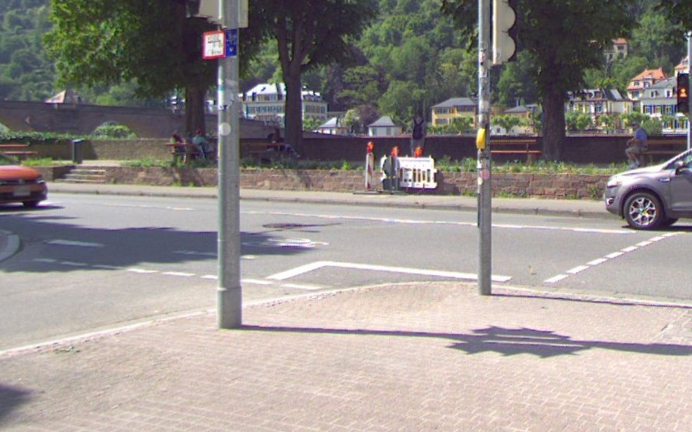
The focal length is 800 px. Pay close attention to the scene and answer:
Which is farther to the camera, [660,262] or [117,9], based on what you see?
[117,9]

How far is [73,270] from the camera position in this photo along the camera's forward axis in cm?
1031

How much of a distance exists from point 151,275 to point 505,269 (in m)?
4.08

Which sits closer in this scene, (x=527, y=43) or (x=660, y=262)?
(x=660, y=262)

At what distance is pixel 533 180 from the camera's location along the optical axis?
69.7 ft

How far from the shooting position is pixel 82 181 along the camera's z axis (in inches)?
1117

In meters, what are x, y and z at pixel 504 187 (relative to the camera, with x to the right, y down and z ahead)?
(4.36, -0.74, 21.74)

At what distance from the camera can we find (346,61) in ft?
114

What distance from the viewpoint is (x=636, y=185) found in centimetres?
1396

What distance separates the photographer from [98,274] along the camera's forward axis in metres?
9.78

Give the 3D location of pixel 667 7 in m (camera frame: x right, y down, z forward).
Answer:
(9.71, -5.99, 22.93)

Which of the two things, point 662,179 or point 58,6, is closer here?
point 662,179

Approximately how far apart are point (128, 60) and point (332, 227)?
23027mm

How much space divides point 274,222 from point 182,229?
1627 mm

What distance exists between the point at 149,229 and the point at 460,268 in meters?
6.44

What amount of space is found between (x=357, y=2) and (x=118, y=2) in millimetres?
11357

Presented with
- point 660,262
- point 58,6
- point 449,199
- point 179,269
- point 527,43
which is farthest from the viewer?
point 58,6

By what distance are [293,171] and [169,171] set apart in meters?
5.53

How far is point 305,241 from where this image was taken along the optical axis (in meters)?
12.1

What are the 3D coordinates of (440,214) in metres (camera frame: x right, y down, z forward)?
(1.92, -0.02, 16.10)

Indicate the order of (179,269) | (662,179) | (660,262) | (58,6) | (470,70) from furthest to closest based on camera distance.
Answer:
(58,6) → (662,179) → (179,269) → (660,262) → (470,70)

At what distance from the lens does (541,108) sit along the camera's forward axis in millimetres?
27105

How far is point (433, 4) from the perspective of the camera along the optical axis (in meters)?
26.9
